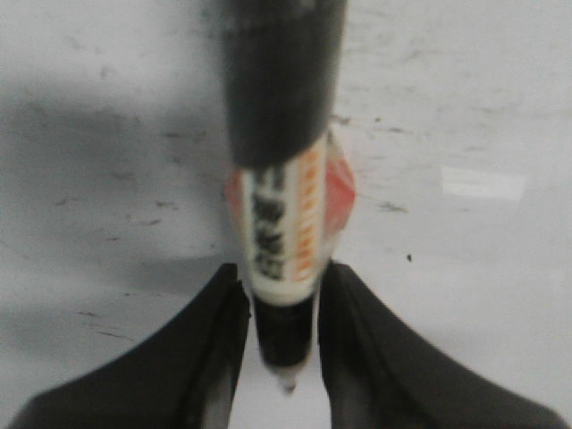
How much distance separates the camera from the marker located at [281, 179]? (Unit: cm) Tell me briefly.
The marker located at [281, 179] appears at a camera distance of 8.1 cm.
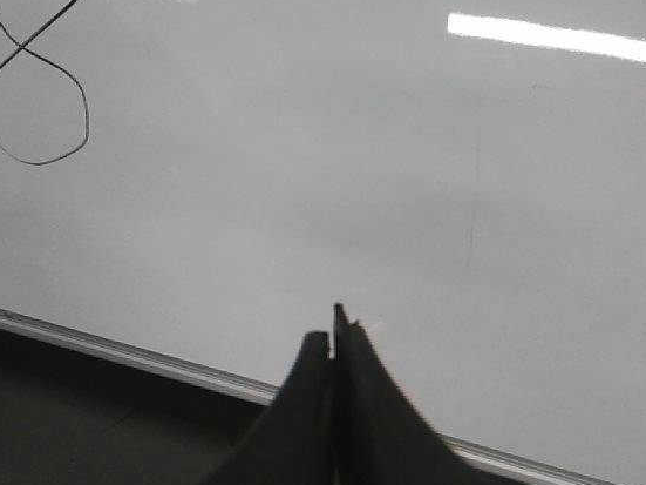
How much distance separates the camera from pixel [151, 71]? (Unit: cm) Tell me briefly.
Pixel [151, 71] appears at a camera distance of 40.5 cm.
